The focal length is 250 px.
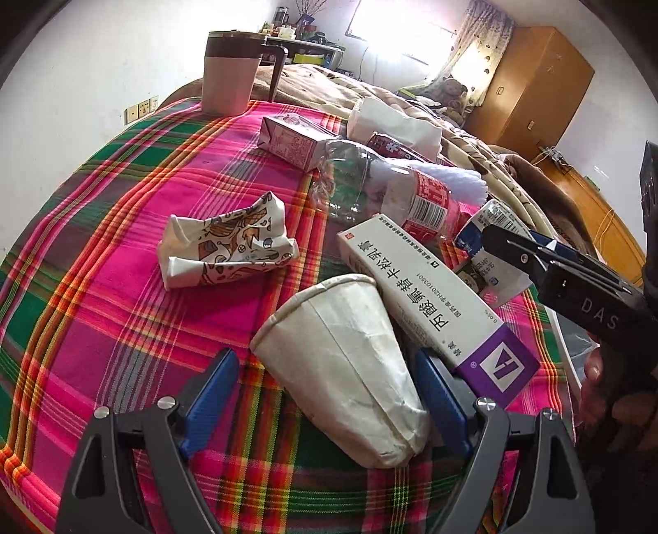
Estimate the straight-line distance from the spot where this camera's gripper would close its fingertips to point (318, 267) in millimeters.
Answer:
57

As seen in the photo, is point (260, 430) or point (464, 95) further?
point (464, 95)

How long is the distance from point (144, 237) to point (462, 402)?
0.20 metres

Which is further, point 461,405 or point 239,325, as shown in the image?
point 239,325

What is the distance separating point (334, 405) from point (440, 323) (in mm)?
58

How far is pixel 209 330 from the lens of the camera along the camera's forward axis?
119 mm

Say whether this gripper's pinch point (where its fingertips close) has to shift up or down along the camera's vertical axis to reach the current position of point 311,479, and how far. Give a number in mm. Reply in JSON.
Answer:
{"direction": "down", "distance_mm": 53}

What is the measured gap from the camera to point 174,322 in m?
0.12

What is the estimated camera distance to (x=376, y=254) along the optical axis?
0.14 metres

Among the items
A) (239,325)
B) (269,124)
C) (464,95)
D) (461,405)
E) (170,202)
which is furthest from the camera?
(464,95)

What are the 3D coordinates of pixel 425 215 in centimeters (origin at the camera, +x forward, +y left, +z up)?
(16.9, -7.2, 5.0)

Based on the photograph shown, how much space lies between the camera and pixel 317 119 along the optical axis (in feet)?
1.10

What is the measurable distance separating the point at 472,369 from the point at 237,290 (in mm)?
125

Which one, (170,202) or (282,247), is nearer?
(282,247)

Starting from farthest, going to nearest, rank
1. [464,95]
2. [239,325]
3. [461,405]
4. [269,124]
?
[464,95] → [269,124] → [239,325] → [461,405]

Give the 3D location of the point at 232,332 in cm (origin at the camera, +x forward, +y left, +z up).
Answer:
(12.3, 4.8, -2.5)

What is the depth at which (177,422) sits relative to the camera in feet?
0.20

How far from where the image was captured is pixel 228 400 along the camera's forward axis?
101mm

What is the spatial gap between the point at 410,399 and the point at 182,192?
20.4cm

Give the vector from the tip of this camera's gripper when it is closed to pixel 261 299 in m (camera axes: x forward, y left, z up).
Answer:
(0.009, 0.036, 0.026)

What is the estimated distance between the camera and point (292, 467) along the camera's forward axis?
0.296 ft

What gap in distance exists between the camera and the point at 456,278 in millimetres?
117

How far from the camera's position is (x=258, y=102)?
0.34 metres

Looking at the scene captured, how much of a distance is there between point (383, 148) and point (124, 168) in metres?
0.26

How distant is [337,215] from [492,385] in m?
0.15

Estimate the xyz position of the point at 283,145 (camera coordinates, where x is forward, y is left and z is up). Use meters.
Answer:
(0.219, 0.041, 0.135)

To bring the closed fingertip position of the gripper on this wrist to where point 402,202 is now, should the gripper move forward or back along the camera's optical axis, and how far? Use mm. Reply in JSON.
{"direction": "forward", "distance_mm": 36}
